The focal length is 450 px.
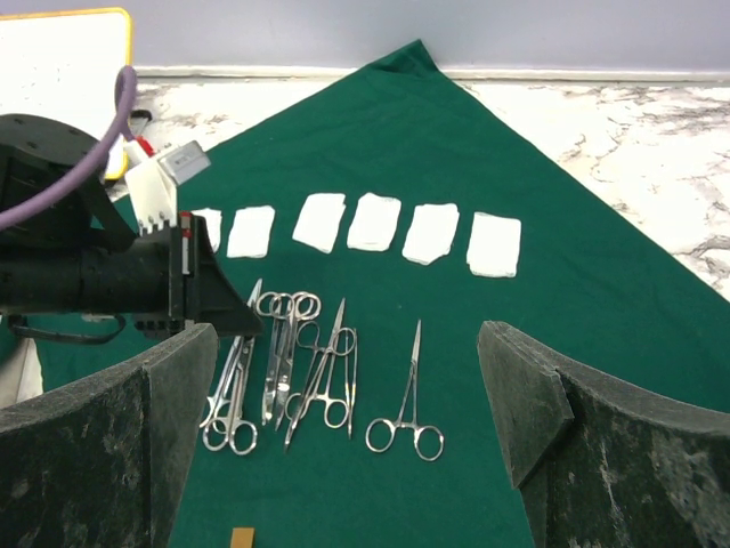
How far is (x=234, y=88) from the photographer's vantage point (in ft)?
2.180

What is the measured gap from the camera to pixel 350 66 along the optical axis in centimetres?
64.5

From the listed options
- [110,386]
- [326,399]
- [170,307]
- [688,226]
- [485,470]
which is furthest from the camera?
[688,226]

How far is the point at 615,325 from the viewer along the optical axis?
401 mm

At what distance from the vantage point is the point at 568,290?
42.5 cm

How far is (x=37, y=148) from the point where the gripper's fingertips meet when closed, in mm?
213

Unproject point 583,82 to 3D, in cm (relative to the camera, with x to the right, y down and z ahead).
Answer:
(27.3, -24.4, 56.2)

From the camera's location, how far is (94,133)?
569 millimetres

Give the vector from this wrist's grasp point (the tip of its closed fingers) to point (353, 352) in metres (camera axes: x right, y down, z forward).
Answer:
(-0.007, 0.054, 0.280)

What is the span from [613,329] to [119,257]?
0.409m

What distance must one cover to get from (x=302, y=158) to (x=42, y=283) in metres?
0.345

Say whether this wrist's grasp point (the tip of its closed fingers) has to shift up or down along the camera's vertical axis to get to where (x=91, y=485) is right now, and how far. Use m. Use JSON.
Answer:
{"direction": "down", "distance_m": 0.019}

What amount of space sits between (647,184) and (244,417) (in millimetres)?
473

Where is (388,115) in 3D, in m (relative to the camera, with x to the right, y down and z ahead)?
(0.027, -0.205, 0.575)

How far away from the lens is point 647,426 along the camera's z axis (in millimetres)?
63

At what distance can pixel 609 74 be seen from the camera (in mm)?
556

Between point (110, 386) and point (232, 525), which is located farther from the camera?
point (232, 525)

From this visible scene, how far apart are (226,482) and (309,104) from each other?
0.466 meters

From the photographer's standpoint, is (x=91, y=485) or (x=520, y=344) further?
(x=520, y=344)

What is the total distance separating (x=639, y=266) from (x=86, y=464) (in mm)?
467

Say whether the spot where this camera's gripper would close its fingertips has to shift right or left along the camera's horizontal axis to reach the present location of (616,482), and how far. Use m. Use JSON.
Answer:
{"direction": "right", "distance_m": 0.047}

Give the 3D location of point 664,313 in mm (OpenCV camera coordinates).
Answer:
(267, 33, 399)

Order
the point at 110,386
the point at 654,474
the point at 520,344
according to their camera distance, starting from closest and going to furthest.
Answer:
the point at 654,474 → the point at 110,386 → the point at 520,344

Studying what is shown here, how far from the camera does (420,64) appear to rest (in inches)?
23.65

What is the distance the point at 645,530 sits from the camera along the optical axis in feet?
0.223

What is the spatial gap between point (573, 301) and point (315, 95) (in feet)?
1.388
